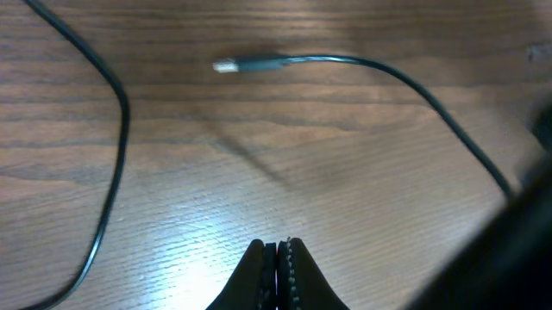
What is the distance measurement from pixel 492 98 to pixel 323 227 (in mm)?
201

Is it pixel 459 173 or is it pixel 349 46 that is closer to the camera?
pixel 349 46

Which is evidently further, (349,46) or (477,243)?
(477,243)

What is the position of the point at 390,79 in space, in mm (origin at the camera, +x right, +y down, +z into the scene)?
(88, -60, 220)

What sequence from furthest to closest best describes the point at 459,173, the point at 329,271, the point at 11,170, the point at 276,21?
the point at 459,173
the point at 329,271
the point at 276,21
the point at 11,170

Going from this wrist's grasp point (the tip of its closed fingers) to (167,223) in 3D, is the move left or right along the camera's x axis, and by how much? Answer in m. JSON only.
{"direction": "left", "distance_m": 0.068}

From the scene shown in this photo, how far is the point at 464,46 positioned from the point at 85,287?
1.100ft

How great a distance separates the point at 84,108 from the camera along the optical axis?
15.7 centimetres

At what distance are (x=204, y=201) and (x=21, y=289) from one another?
0.353ft

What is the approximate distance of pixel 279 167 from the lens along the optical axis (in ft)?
0.642

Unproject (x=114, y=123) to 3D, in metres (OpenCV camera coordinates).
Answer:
(-0.096, -0.019, 0.162)

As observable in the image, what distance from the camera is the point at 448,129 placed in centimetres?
24.2

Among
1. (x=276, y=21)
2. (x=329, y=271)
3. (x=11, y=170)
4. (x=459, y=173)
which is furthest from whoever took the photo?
(x=459, y=173)

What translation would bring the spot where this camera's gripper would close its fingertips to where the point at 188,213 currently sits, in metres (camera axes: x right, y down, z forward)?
(-0.056, 0.003, 0.083)

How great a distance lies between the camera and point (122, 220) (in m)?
0.167

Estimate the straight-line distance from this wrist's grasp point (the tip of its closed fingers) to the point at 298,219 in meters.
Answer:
0.110

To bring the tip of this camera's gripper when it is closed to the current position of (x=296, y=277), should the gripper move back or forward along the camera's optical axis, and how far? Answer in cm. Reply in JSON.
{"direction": "back", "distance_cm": 2.7}

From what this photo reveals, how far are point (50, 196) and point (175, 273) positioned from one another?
0.084 meters

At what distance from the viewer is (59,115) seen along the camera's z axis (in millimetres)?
154

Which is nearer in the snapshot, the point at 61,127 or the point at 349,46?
the point at 61,127

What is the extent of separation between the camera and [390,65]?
0.219 m

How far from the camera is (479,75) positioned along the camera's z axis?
0.250m

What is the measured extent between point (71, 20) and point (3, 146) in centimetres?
7.7

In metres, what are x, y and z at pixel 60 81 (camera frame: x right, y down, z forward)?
(-0.120, -0.041, 0.153)

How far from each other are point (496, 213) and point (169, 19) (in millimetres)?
325

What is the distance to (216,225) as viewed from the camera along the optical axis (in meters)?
0.185

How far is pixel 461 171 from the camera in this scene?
0.250 metres
